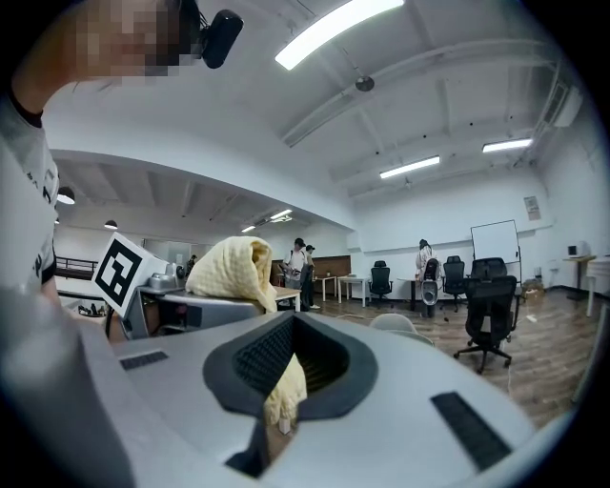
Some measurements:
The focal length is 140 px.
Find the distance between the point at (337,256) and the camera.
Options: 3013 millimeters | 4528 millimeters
4528 millimeters
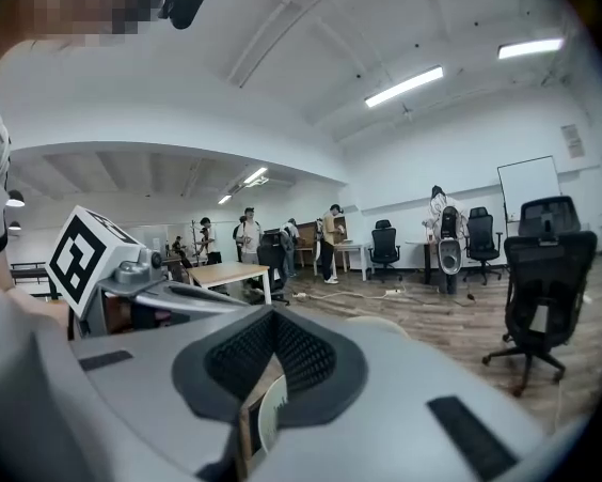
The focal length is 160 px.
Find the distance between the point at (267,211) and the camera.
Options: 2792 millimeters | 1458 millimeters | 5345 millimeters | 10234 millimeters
5345 millimeters
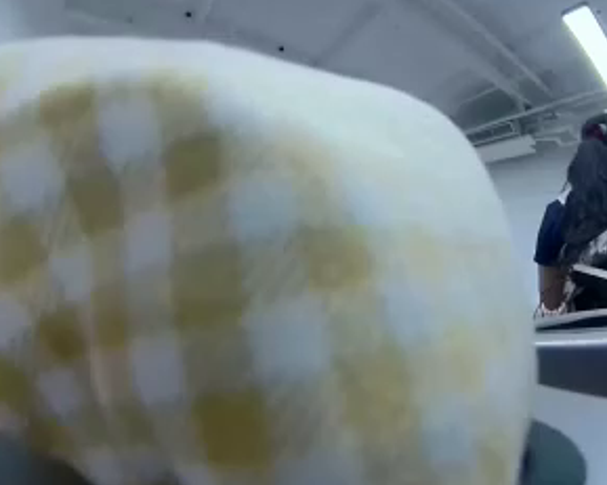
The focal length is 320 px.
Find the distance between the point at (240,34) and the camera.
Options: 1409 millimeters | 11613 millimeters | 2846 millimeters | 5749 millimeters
2846 millimeters
